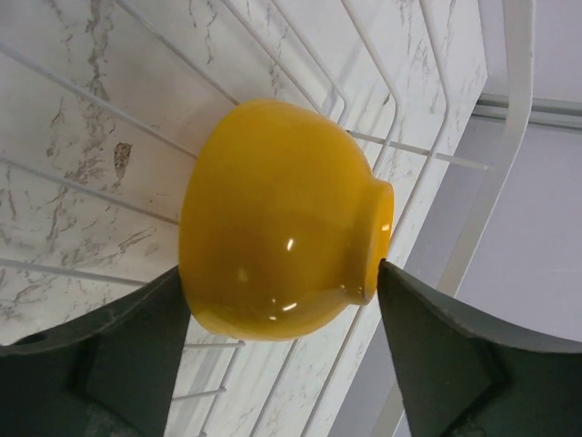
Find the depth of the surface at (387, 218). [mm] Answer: 141 mm
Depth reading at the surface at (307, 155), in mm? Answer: 121 mm
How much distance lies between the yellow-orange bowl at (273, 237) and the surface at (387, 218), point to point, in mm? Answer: 53 mm
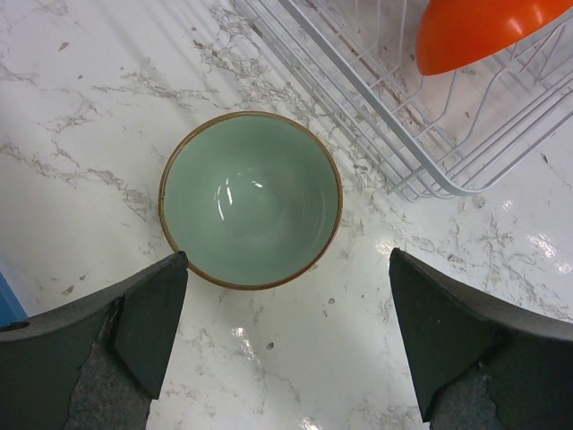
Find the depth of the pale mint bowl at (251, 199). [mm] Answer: 277 mm
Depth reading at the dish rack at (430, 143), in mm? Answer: 330 mm
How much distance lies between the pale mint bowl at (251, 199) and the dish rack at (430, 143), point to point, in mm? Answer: 179 mm
